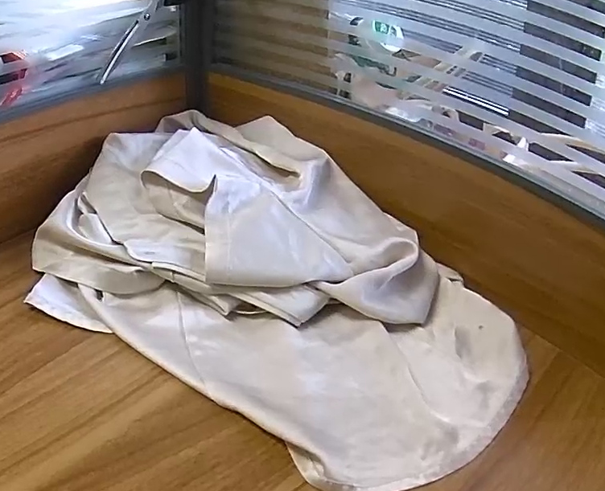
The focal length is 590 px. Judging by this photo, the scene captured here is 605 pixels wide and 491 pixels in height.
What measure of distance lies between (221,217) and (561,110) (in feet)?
0.96

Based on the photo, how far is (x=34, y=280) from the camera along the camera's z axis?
48.2 cm

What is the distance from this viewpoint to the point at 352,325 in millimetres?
464

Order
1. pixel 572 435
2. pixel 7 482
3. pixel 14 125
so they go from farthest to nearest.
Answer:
pixel 14 125
pixel 572 435
pixel 7 482

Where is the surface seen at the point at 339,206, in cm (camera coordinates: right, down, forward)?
(3.4, -3.5, 52.9)

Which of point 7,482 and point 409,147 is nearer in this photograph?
point 7,482

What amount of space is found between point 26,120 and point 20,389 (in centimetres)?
25.9

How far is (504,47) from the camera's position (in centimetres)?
45.2

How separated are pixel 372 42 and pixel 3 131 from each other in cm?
34.0

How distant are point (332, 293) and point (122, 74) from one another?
1.012 feet

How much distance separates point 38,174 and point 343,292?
1.011ft

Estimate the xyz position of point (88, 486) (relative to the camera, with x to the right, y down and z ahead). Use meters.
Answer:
(-0.127, 0.144, 0.320)

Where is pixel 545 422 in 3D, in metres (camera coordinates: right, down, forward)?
(0.190, 0.121, 0.412)

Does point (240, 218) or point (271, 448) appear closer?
point (271, 448)

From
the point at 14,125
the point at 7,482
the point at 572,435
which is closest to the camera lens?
the point at 7,482

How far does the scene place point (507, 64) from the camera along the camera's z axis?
0.46 meters

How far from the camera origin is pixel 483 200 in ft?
1.64

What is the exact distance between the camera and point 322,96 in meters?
0.56

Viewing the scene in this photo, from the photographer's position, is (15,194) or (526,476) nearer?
(526,476)

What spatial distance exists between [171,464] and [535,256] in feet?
1.11

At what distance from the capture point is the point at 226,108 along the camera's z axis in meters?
0.63

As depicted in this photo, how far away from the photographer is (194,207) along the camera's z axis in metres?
0.49

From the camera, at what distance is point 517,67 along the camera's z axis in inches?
17.77
